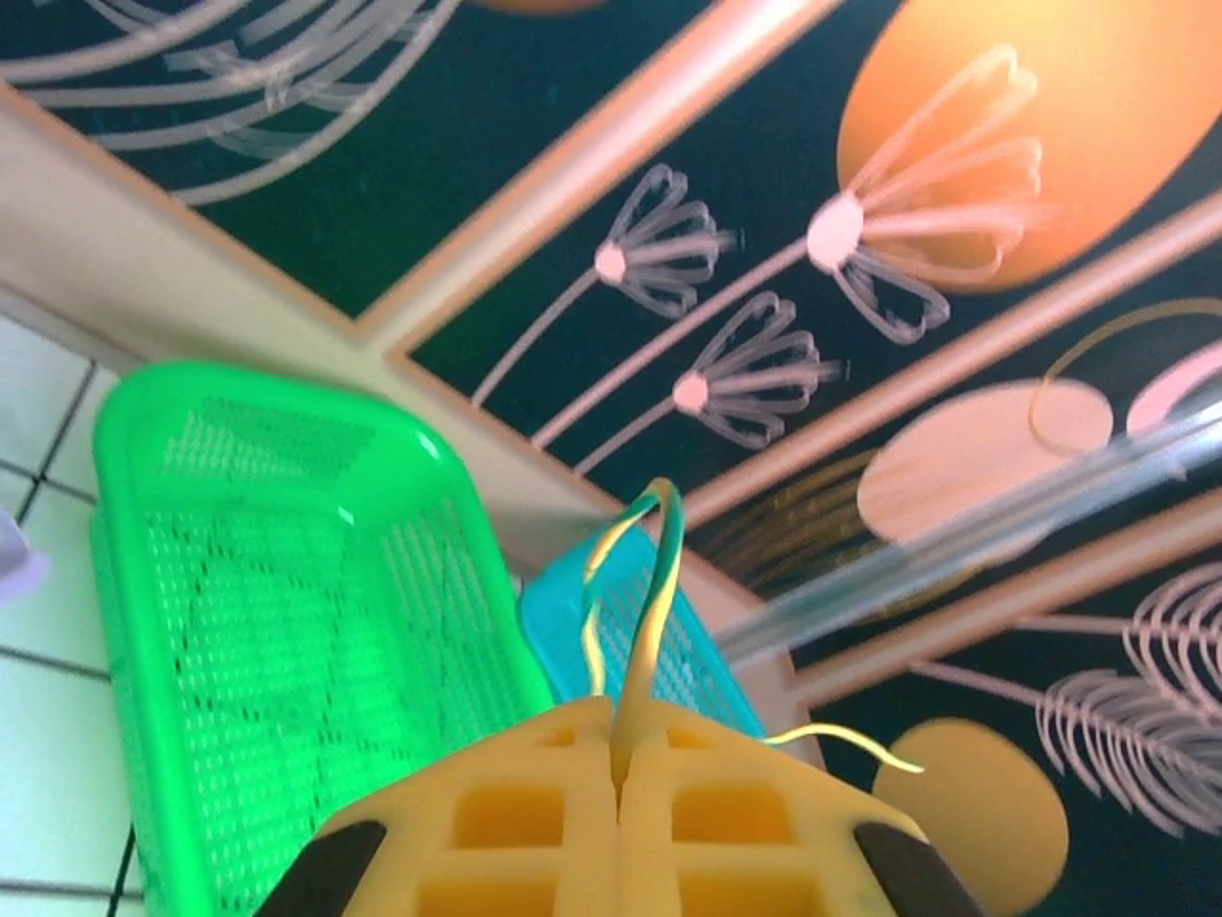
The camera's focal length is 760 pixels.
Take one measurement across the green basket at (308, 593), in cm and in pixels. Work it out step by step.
True size ≈ 24.6 cm
Opposite edges: (111, 654), (513, 592)
Size in pixels = √((513 − 111)² + (654 − 592)²) = 407 px
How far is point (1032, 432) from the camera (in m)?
0.732
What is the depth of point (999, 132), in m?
0.488
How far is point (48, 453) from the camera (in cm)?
43.3
